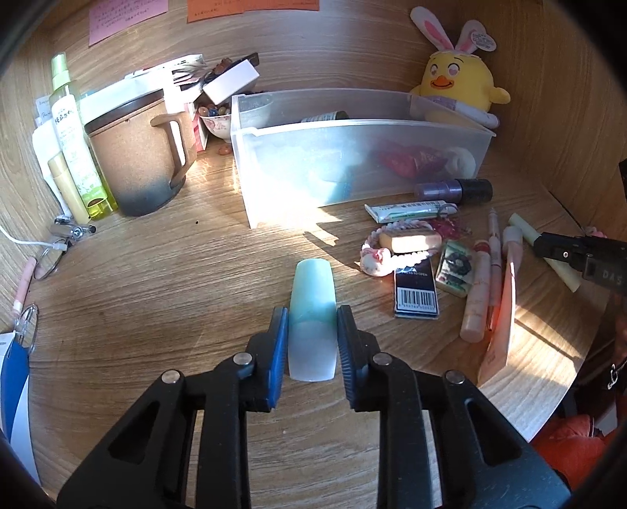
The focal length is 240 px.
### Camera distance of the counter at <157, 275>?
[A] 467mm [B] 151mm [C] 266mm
[B] 151mm

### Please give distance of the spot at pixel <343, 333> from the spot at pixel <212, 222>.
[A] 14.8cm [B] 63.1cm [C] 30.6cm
[A] 14.8cm

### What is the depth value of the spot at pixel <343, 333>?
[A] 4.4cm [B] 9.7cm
[B] 9.7cm

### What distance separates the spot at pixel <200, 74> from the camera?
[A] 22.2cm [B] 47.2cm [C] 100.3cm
[A] 22.2cm

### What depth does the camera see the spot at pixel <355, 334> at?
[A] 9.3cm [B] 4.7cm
[A] 9.3cm

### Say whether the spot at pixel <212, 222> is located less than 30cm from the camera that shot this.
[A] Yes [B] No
[A] Yes

